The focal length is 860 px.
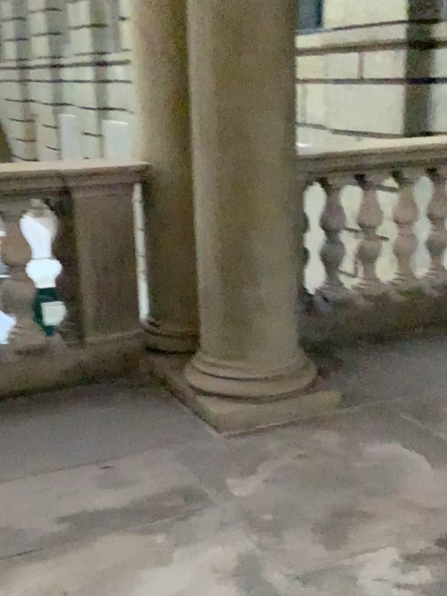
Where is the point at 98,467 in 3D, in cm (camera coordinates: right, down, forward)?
(-45, 62, 312)

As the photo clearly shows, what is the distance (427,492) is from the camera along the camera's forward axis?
2.87 m

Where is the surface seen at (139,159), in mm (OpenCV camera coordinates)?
(-382, -628, 3977)

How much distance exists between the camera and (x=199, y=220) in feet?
11.1

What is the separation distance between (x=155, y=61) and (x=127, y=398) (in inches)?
57.5

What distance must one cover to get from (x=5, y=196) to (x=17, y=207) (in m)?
0.08

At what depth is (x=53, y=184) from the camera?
3.78 m

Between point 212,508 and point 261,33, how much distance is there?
171 centimetres

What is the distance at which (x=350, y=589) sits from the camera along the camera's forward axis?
2327mm

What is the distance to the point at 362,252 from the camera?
15.2ft

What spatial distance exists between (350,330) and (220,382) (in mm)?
1261

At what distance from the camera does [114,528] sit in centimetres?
270

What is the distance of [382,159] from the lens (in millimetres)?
4477

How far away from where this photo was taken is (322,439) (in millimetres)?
3294

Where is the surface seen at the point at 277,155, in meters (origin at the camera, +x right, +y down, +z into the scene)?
(0.21, -0.55, 3.34)

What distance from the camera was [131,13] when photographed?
381 centimetres
